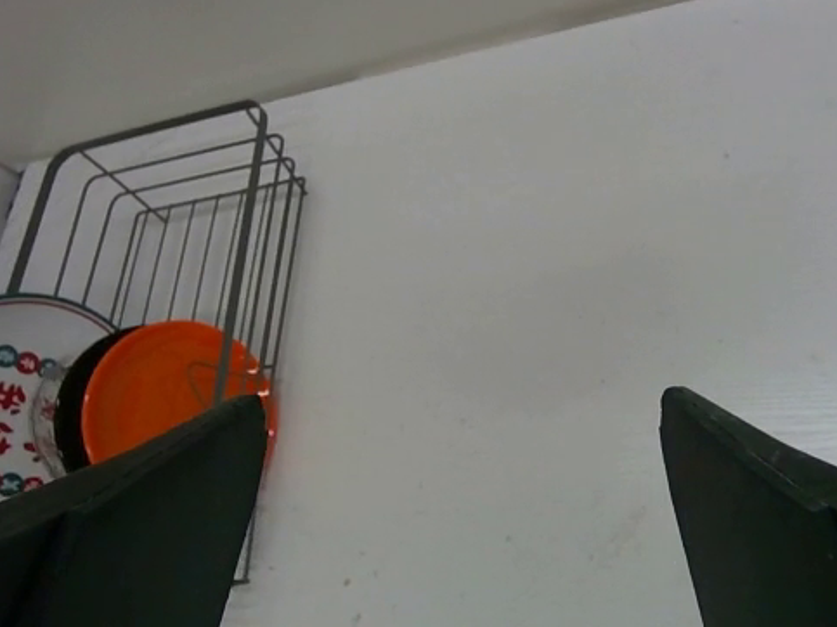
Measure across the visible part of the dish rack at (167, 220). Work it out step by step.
True span: about 24.6 cm
Opposite edges: (30, 217), (293, 262)
Span in the image = sqrt((293 - 30)^2 + (262 - 217)^2) = 267 px
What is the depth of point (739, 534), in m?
0.102
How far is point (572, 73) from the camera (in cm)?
61.5
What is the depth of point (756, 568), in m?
0.096
